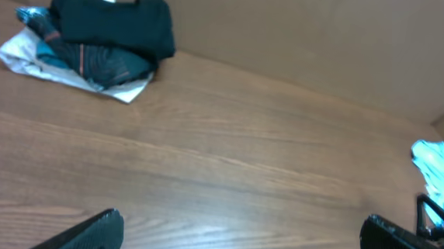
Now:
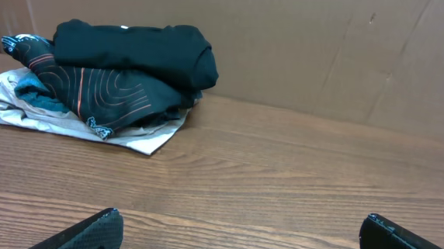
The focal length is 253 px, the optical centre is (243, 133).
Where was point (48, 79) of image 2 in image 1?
[59, 51]
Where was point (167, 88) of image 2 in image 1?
[139, 59]
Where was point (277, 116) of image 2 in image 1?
[224, 73]
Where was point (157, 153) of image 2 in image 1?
[133, 102]
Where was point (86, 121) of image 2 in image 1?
[86, 80]
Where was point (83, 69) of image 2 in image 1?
[82, 45]
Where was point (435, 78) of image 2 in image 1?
[343, 57]
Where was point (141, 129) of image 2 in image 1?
[122, 84]
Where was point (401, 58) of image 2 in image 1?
[320, 40]
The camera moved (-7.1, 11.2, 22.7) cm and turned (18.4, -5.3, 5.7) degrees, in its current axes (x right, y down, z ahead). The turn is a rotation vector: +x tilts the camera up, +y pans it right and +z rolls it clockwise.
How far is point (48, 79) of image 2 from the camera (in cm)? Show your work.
Match in image 1: (59, 51)
Lens distortion: small
With the camera's turn undone = (59, 51) rotated by (-18.4, 5.3, -5.7) degrees = (96, 153)
Disparity in y = 153 - 79 = 74 px
Pixels from centre = 153 - 133 = 20 px
Depth = (focal length × move down - pixels from centre × move ahead) / disparity = (253 × 11.2 - 20 × 22.7) / 74 = (2833.6 - 454) / 74 = 2379.6 / 74 = 32.2 cm
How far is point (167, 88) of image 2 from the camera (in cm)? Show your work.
Match in image 1: (139, 59)
Lens distortion: small
With the camera's turn undone = (139, 59) rotated by (-18.4, 5.3, -5.7) degrees = (166, 152)
Disparity in y = 152 - 88 = 64 px
Pixels from centre = 152 - 133 = 19 px
Depth = (focal length × move down - pixels from centre × move ahead) / disparity = (253 × 11.2 - 19 × 22.7) / 64 = (2833.6 - 431.3) / 64 = 2402.3 / 64 = 37.5 cm
